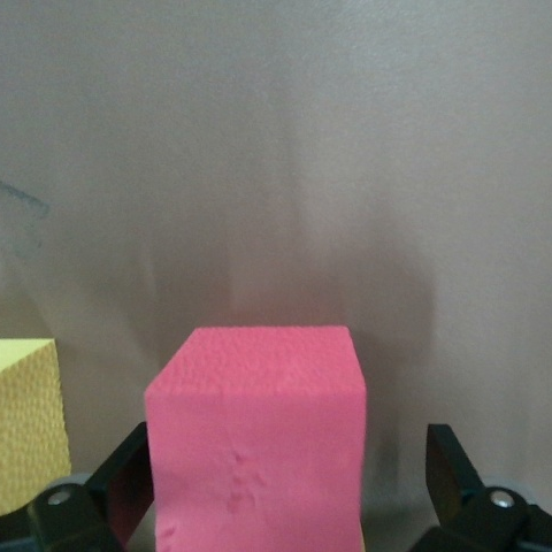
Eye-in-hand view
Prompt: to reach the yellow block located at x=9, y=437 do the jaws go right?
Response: no

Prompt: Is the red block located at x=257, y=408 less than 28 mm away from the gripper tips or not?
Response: no

